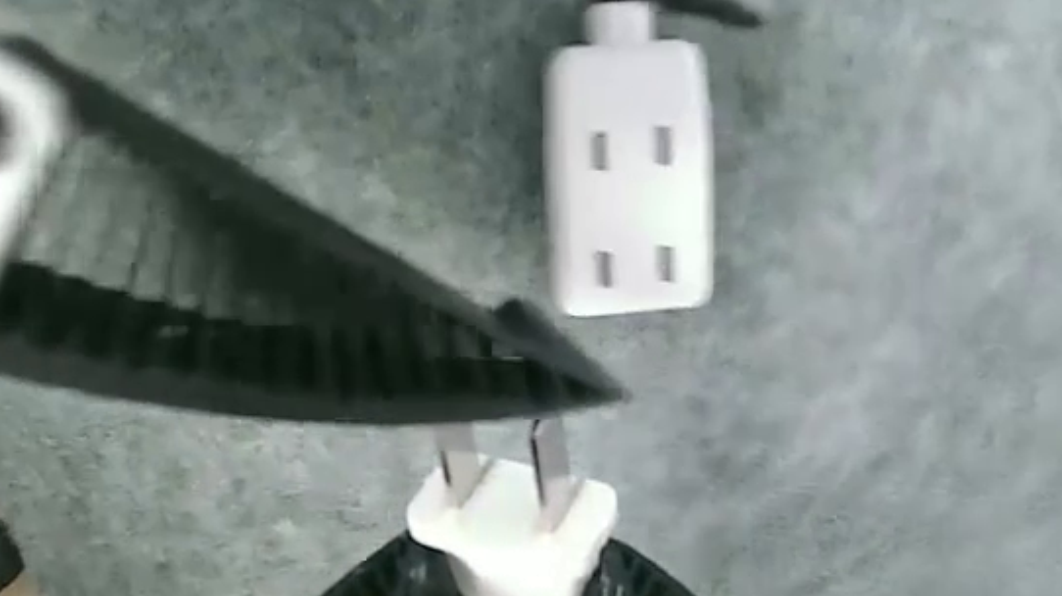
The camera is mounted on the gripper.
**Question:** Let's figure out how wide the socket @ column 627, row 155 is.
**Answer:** Probably around 3.1 cm.

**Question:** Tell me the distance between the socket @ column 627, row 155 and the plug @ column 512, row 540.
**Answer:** Around 8.4 cm.

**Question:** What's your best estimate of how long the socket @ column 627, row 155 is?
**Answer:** It's about 5.8 cm long.

